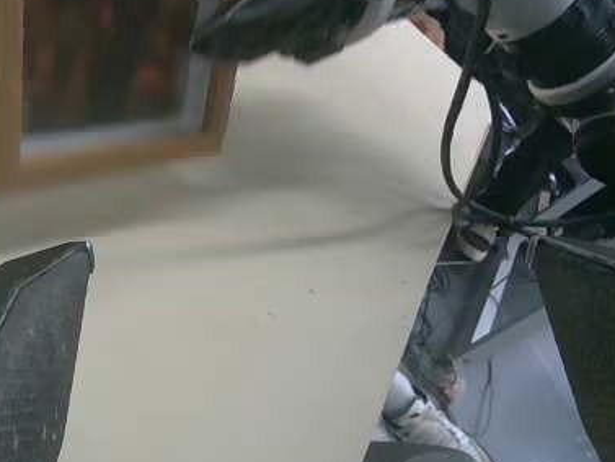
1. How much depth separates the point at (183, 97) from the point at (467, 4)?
By about 2.1 in.
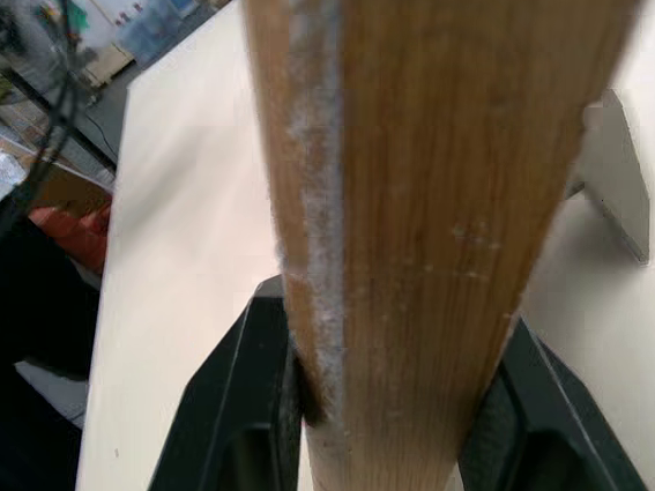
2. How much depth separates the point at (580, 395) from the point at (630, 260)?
By about 3.2 in.
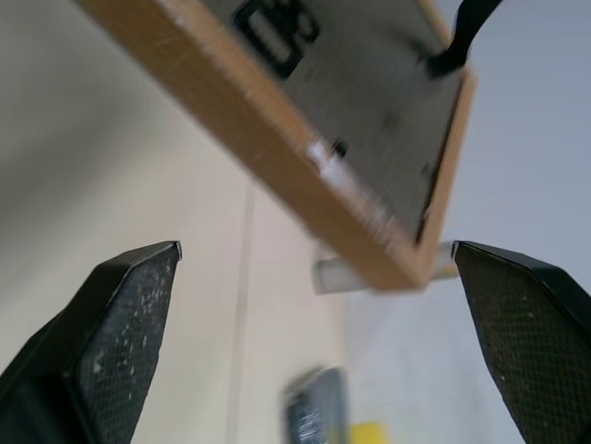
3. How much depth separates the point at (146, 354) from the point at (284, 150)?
By about 1.2 in.
